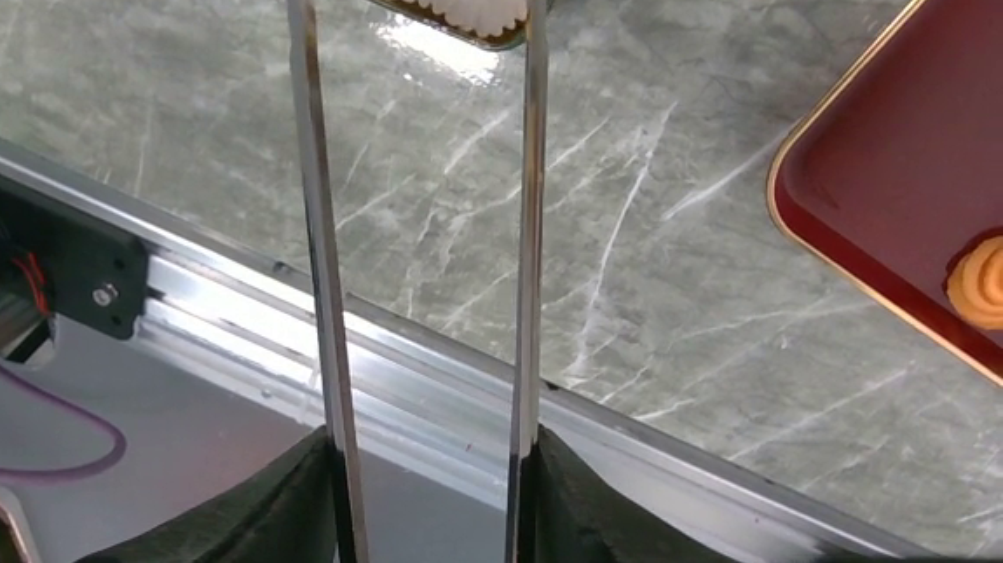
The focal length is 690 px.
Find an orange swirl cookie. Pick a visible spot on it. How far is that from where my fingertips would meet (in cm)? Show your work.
Where the fingertips would meet: at (433, 442), depth ~ 14.9 cm
Orange swirl cookie: at (974, 286), depth ~ 26.8 cm
Ahead = object depth - fingertip depth = 26.8 - 14.9 = 11.9 cm
Right of the fingertips ~ 21.0 cm
Down from the fingertips ~ -4.6 cm
Total distance = sqrt(ahead**2 + right**2 + down**2) = sqrt(11.9**2 + 21.0**2 + (-4.6)**2) = 24.6 cm
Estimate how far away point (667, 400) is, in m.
0.35
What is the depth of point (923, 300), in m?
0.28
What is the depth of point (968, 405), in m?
0.31
